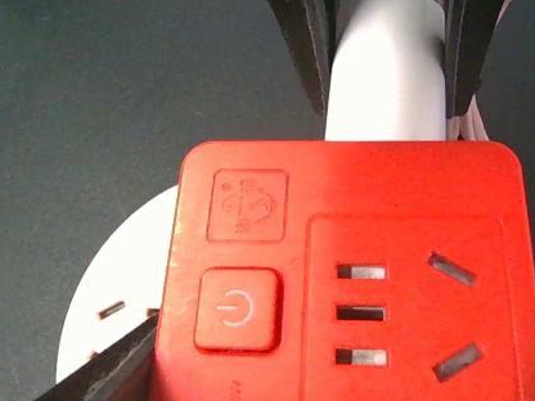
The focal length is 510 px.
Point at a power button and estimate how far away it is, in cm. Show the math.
Position in the image: (238, 297)
Edges: (235, 349), (237, 268)
Size in pixels = √((237 − 235)² + (349 − 268)²) = 81 px
Physical size ≈ 1.2 cm
Distance = focal length × physical size / size in pixels = 510 × 1.2 / 81 = 7.6 cm
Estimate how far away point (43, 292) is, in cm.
17.1
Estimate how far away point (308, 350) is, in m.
0.074
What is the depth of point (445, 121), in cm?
11.3
